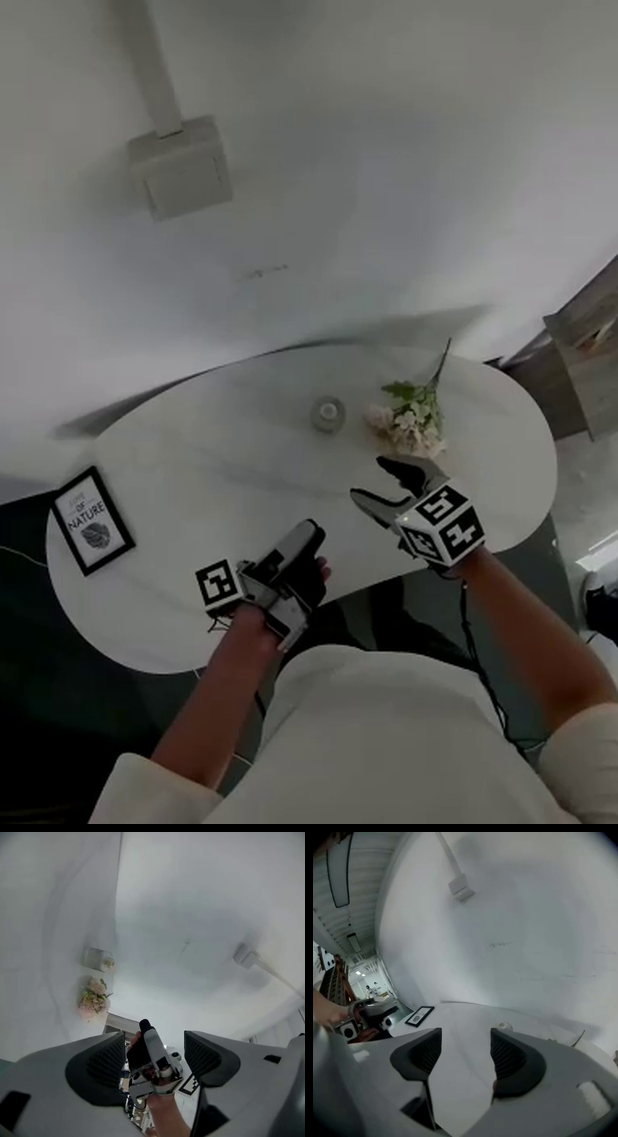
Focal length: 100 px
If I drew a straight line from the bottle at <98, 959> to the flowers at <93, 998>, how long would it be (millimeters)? 139
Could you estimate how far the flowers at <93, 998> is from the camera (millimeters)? 316
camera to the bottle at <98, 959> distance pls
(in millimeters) 265
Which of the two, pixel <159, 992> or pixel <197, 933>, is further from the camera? pixel <159, 992>
